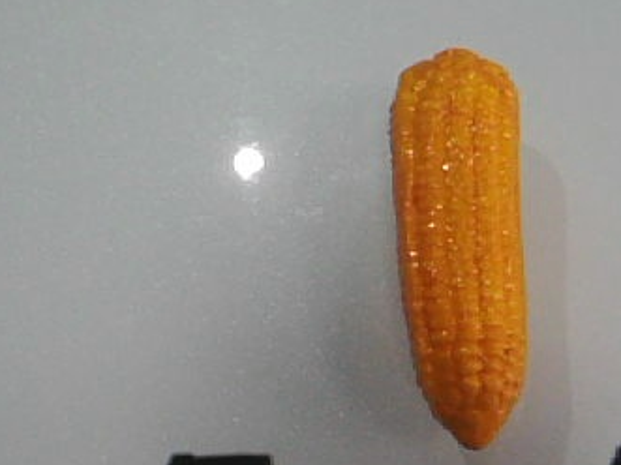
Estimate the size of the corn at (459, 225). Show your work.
True size: about 13.5 cm
Endpoints: (452, 49), (468, 446)
Apparent size = sqrt((468 - 452)^2 + (446 - 49)^2) = 397 px
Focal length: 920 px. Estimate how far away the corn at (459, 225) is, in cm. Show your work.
Depth = focal length * true size / apparent size = 920 * 13.5 / 397 = 31.3 cm
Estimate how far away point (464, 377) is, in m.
0.284
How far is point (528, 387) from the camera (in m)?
0.315
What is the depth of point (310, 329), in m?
0.332
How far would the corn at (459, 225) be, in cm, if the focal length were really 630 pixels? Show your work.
Depth = focal length * true size / apparent size = 630 * 13.5 / 397 = 21.4 cm
